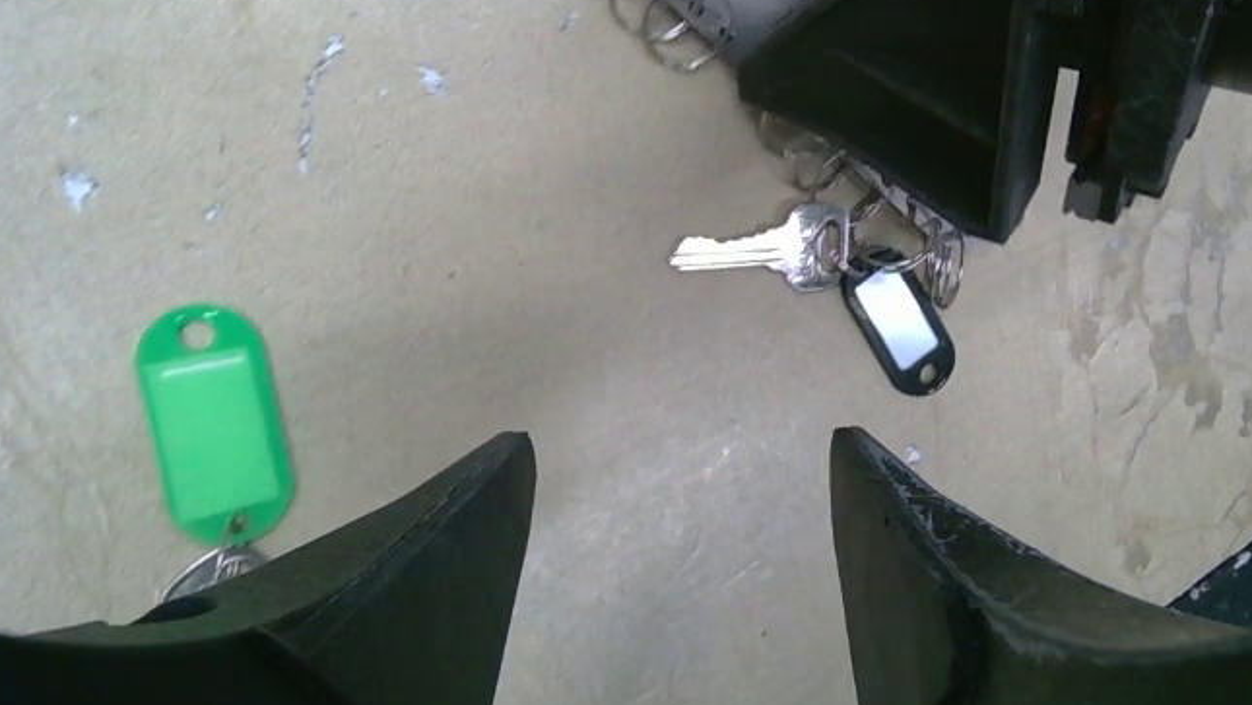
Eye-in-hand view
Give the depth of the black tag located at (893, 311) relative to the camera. 237 mm
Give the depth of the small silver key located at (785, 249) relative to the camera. 228 mm
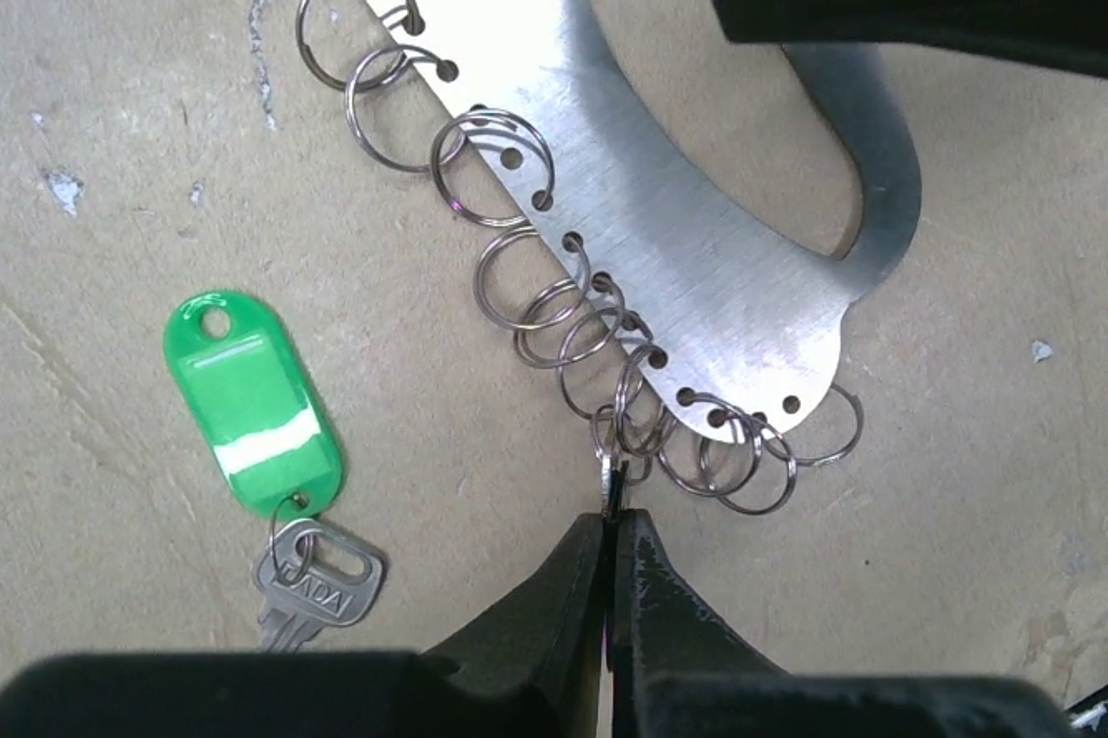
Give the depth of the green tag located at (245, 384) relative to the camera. 141 mm
